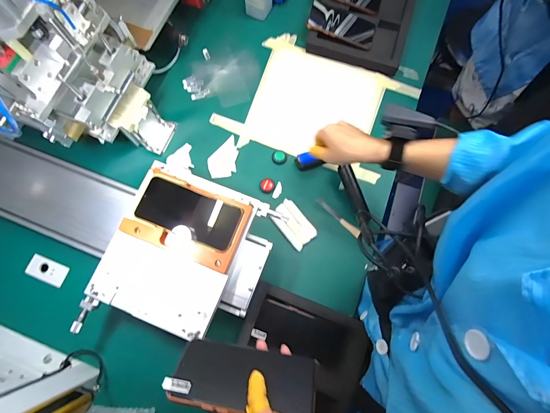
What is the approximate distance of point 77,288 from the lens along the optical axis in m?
0.566

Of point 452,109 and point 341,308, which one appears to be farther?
point 452,109

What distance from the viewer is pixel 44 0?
1.072ft

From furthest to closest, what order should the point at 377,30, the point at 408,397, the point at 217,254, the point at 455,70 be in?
1. the point at 455,70
2. the point at 377,30
3. the point at 217,254
4. the point at 408,397

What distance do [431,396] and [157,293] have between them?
1.254 ft

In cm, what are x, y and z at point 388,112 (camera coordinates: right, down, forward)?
(16.0, -13.2, 42.0)

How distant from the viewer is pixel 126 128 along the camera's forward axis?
54.5 cm

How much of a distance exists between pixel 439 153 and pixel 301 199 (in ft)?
0.917

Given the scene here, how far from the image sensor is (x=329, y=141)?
47.7cm

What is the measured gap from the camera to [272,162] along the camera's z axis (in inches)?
25.16

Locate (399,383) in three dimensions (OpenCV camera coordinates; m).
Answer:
(0.122, 0.174, 0.294)

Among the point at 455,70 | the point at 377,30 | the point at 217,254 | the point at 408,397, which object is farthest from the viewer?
the point at 455,70

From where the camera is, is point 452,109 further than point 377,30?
Yes

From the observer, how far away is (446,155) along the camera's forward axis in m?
0.404

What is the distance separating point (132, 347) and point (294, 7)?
826 millimetres

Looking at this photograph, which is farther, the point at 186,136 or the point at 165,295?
the point at 186,136

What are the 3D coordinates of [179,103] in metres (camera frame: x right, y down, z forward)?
(-0.211, -0.227, 0.661)

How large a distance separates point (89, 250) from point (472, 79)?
996 millimetres

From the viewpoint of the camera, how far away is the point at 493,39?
0.702 m

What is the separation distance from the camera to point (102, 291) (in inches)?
18.23

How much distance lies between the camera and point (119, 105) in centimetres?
53.5

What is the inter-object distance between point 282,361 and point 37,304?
1.587 ft

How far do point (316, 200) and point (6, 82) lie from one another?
0.528m
